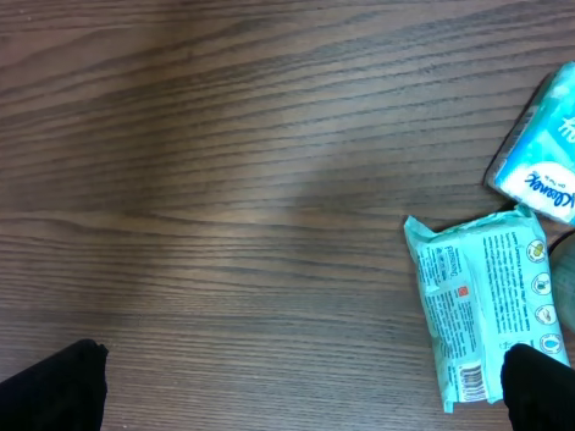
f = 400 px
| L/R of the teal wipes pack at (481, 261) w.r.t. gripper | Right. |
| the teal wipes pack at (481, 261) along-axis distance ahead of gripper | 4.7 inches. |
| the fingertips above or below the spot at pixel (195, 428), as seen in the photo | Above. |
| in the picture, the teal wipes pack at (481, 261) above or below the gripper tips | Above. |
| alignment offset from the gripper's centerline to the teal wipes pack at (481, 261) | 3.6 inches to the right / 1.7 inches down. |
